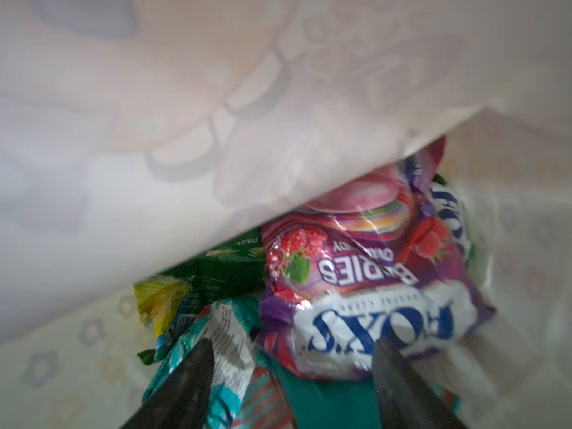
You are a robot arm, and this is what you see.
If I drew a straight line from point x=189, y=411 to point x=418, y=412, how long would it be? (Unit: cm) Answer: About 6.7 cm
Depth of point x=206, y=415 from the viewer? (Unit: cm) Answer: About 9.1 cm
Camera distance of point x=418, y=412? (Unit: cm) Answer: About 6.2 cm
From where this photo was taken, how far away is point x=189, y=411? (Unit: cm) Answer: About 7.6 cm
what is distance between point x=388, y=412 and point x=206, y=415
(Unit: cm) Answer: About 6.5 cm
Camera-to-point x=213, y=411 range? (Unit: cm) Answer: About 9.9 cm
